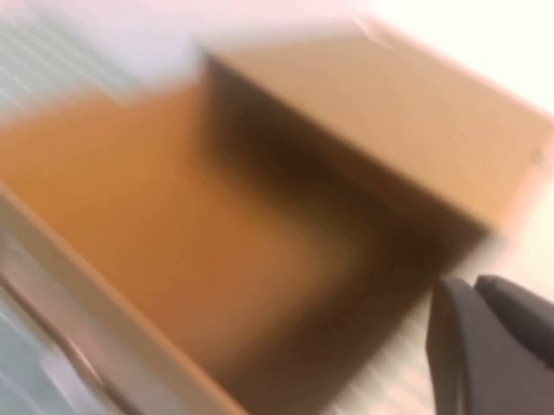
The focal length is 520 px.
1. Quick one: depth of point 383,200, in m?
0.454 metres
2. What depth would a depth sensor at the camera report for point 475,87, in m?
0.552 metres
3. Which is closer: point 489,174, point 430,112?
Point 489,174
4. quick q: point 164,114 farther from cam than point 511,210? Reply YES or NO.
YES
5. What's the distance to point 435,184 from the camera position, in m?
0.361 metres
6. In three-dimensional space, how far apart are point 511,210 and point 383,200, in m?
0.116 metres
